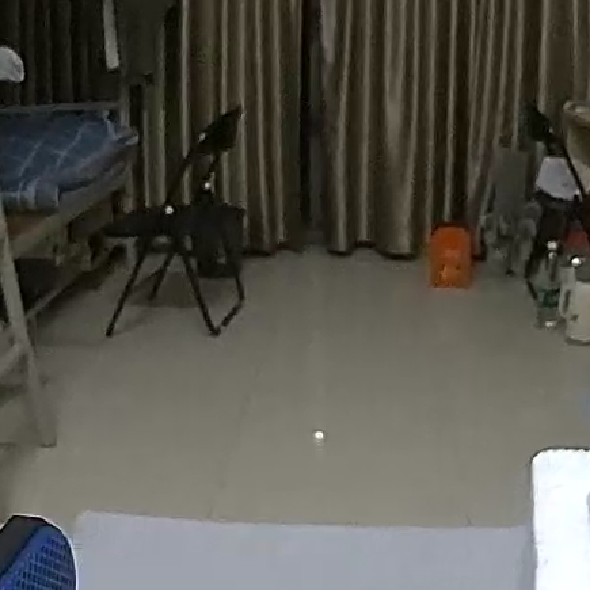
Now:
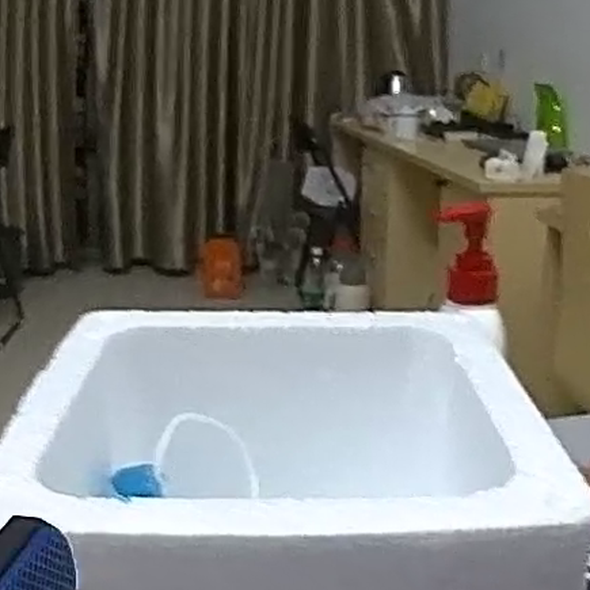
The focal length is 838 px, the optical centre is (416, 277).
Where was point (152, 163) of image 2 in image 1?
[379, 146]
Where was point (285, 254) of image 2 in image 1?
[515, 245]
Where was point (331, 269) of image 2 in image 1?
[566, 264]
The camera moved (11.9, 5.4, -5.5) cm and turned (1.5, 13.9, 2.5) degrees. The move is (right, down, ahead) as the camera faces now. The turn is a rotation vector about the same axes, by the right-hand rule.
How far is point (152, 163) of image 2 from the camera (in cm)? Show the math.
Match in image 1: (379, 146)
Lens distortion: too large to triangulate
Estimated depth ~ 372.1 cm
